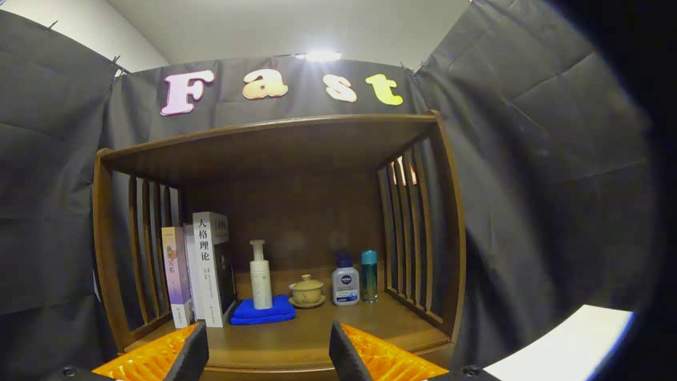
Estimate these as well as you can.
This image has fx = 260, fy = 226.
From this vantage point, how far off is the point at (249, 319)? It's 442 millimetres away.
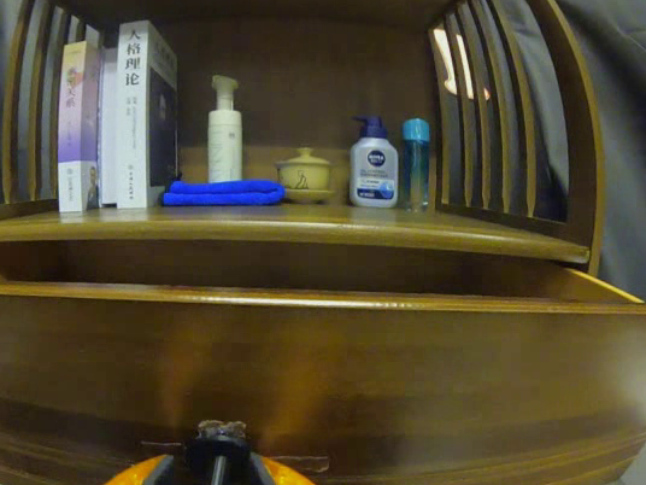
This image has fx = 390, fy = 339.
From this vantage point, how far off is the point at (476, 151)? It's 484 millimetres away.
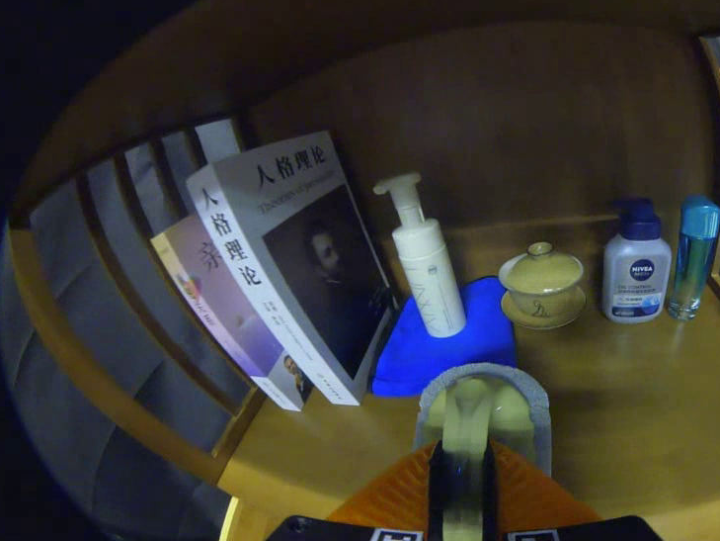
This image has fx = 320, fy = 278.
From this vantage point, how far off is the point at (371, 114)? It's 315 millimetres away.
